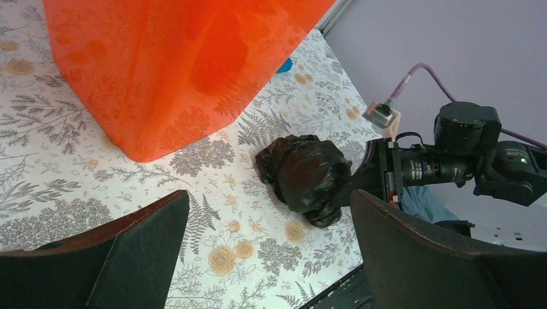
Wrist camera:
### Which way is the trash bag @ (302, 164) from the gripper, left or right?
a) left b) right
b) right

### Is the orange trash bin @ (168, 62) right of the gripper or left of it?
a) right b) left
b) left

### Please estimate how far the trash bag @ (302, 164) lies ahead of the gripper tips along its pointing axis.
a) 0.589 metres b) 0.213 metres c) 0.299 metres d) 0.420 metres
b) 0.213 metres

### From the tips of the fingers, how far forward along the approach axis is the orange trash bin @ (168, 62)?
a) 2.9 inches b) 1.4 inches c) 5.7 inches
c) 5.7 inches

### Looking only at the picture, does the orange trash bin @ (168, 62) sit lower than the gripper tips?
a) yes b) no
b) no

